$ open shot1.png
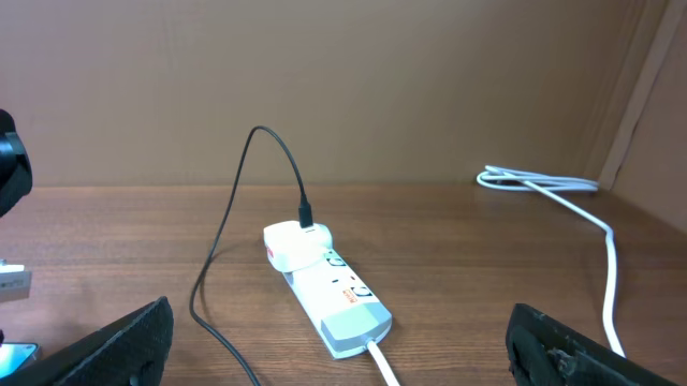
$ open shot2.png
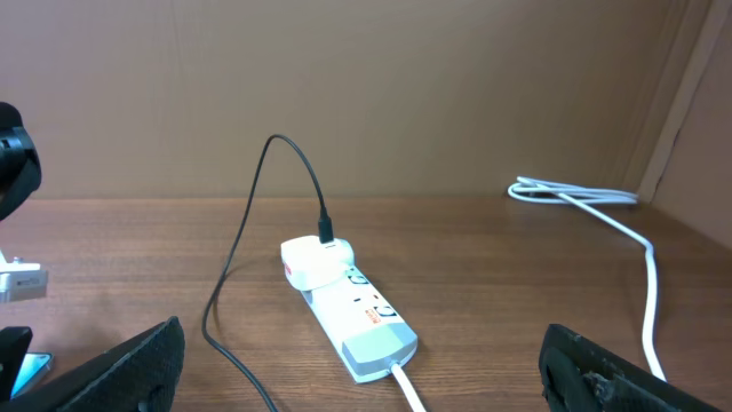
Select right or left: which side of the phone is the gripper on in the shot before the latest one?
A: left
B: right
B
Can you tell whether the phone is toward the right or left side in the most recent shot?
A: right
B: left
B
